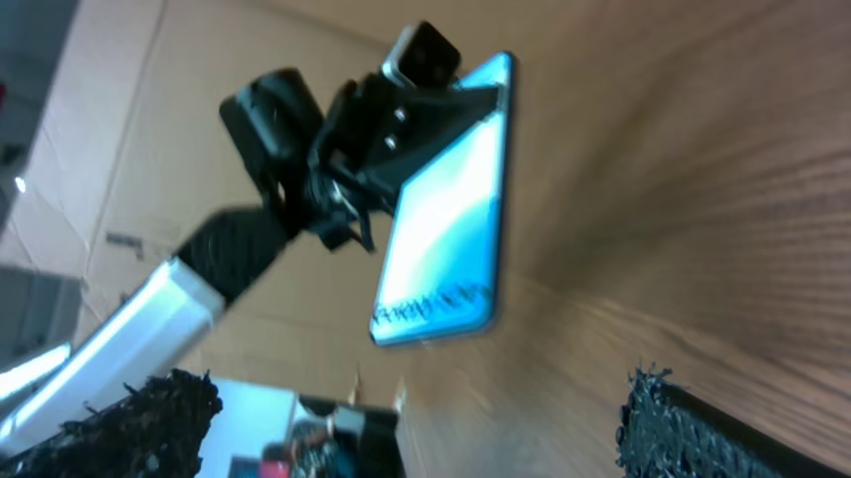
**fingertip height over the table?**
around 20.6 cm

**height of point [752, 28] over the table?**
around 0.0 cm

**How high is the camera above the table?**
around 23.3 cm

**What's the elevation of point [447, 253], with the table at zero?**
around 18.2 cm

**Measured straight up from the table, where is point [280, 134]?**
around 28.2 cm

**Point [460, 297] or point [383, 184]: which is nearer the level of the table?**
point [460, 297]

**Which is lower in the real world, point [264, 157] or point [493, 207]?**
point [493, 207]

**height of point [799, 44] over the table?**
around 0.0 cm

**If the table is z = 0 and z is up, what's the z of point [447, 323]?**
around 18.2 cm

